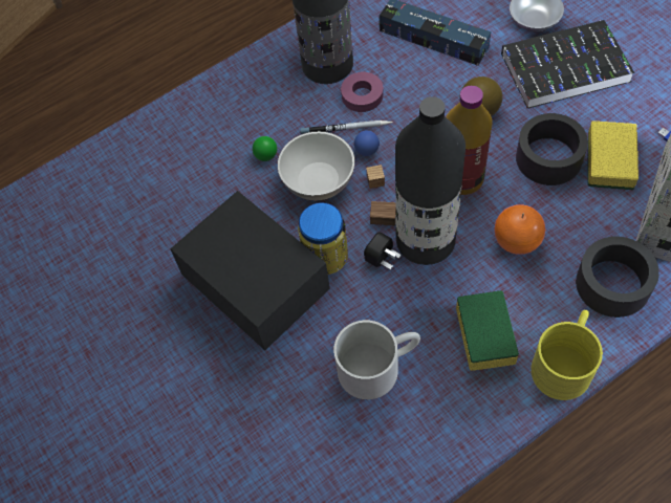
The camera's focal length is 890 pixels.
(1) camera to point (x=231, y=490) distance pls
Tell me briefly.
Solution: 1.15 metres.
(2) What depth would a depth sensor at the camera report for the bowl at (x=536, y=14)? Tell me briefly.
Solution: About 1.52 metres.
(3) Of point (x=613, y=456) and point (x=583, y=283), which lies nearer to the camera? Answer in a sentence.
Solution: Point (x=583, y=283) is the nearer one.
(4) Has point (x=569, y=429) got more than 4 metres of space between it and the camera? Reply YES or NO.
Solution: NO.
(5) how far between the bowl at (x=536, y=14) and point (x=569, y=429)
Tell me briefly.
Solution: 0.89 metres
